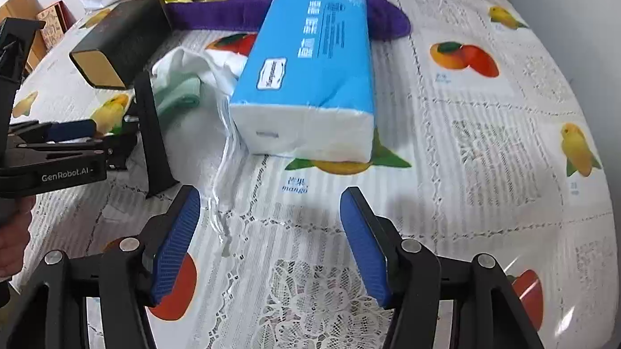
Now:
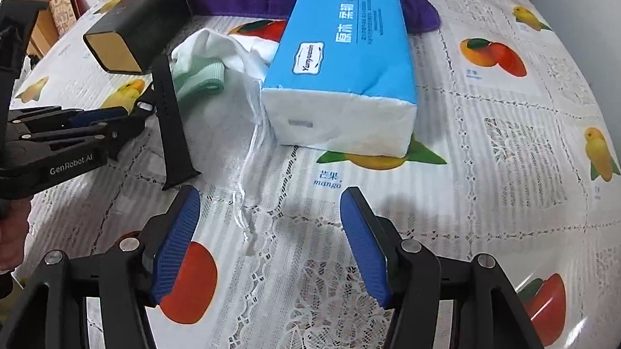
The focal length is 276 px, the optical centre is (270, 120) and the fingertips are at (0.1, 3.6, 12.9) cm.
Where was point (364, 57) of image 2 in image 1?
[324, 71]
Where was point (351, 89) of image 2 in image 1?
[310, 102]
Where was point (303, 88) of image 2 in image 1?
[266, 103]
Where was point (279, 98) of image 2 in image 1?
[246, 113]
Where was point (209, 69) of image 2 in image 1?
[186, 84]
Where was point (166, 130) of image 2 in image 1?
[148, 142]
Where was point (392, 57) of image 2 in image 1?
[352, 69]
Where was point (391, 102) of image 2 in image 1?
[347, 113]
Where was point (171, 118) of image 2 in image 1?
[152, 131]
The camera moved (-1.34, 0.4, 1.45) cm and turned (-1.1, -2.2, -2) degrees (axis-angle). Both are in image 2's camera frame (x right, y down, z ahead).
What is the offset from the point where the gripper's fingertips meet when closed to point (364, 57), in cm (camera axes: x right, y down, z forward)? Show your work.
In image 1: (324, 71)
Lens distortion: too large to triangulate
Depth ≈ 14.7 cm
Right of the camera ≈ 5.3 cm
Down from the camera ≈ -3.5 cm
From the fingertips = (right, down, depth) - fingertips = (5.3, -3.5, 14.7) - (0.1, 3.6, 12.9) = (5.2, -7.1, 1.8) cm
Would the fingertips close on that exact spot? no
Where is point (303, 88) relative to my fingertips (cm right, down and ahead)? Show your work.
In image 1: (266, 103)
Lens distortion: small
Without the rotation = (266, 103) rotated by (1.1, 2.2, 2) degrees = (277, 98)
Shift in x = 277 - 303 = -26 px
Pixels from centre = 277 - 270 = 7 px
Depth = (focal length × move right - pixels from centre × move ahead) / shift = (276 × (-1.34) - 7 × 1.45) / (-26) = (-369.84 - 10.15) / (-26) = -379.99 / (-26) = 14.6 cm
Right of the camera = (x - centre x) × depth / focal length = (303 - 270) × 14.6 / 276 = 1.7 cm
Down from the camera = (y - centre y) × depth / focal length = (88 - 120) × 14.6 / 276 = -1.7 cm
From the fingertips = (right, down, depth) - fingertips = (1.7, -1.7, 14.6) - (0.1, 3.6, 12.9) = (1.6, -5.3, 1.7) cm
Would the fingertips close on that exact spot? no
